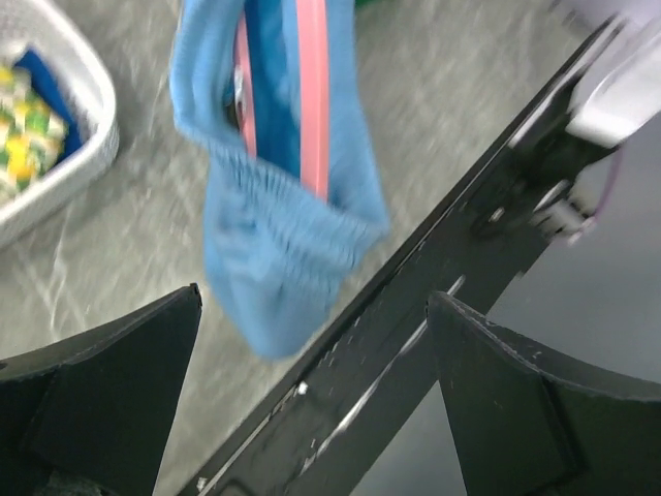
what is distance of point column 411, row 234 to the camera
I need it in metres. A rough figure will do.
Approximately 0.50 metres.
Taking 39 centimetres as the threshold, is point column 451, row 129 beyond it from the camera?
Yes.
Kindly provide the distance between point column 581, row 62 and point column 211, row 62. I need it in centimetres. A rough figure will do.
It's about 57 centimetres.
